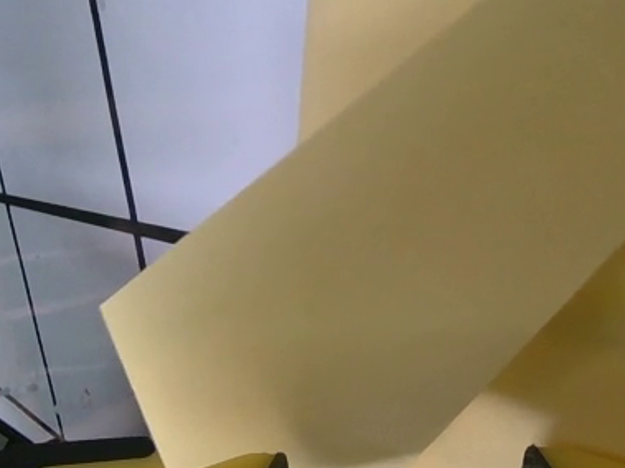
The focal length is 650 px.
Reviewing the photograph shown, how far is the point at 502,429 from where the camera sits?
0.317ft

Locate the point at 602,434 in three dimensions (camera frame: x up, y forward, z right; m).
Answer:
(-0.027, 0.083, 0.039)

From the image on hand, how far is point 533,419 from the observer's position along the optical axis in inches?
3.60

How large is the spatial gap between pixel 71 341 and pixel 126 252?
7.0 cm

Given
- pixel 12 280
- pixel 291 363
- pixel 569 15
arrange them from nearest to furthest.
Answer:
pixel 569 15 → pixel 291 363 → pixel 12 280

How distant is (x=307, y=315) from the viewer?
9.3 cm

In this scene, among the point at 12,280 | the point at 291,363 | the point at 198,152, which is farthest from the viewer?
the point at 12,280

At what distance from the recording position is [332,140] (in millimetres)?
84

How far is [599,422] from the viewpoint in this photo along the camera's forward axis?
83 mm

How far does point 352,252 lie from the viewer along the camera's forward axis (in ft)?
0.28

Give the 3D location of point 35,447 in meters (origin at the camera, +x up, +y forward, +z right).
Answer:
(-0.048, 0.154, -0.062)

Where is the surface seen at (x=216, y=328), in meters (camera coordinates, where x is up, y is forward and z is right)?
(-0.015, 0.104, -0.015)

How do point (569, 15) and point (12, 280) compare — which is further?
point (12, 280)

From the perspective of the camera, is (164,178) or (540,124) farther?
(164,178)

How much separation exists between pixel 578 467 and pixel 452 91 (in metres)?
0.05

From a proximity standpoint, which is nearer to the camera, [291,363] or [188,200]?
[291,363]

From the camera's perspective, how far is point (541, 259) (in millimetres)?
73

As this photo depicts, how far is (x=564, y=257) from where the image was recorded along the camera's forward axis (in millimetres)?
71

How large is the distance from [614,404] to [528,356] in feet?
0.04

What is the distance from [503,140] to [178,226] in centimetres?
10.0

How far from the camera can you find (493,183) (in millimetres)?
74

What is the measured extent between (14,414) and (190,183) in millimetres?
232
